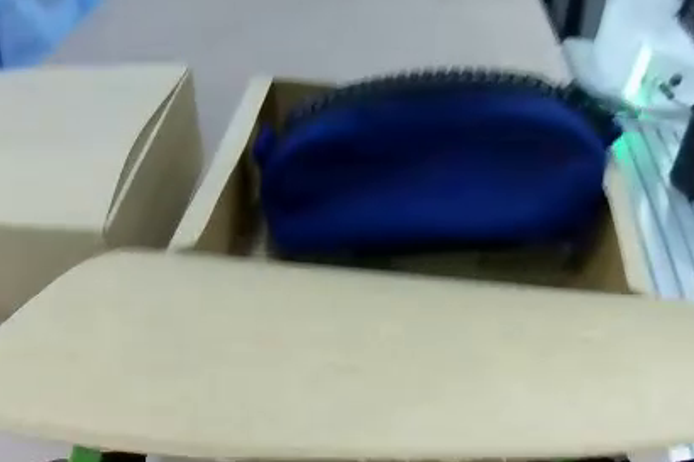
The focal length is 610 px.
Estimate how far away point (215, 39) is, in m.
0.668
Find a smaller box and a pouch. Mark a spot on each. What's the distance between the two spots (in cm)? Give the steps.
Smaller box: pixel (4, 188), depth ≈ 33.6 cm
Pouch: pixel (427, 170), depth ≈ 35.0 cm
Offset in the image plane ≈ 24.8 cm
Depth offset = 35.0 - 33.6 = 1.4 cm
Total distance = sqrt(offset in the image plane^2 + depth offset^2) = sqrt(24.8^2 + 1.4^2) = 24.8 cm
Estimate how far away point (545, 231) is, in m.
0.346
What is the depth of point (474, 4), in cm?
72.5
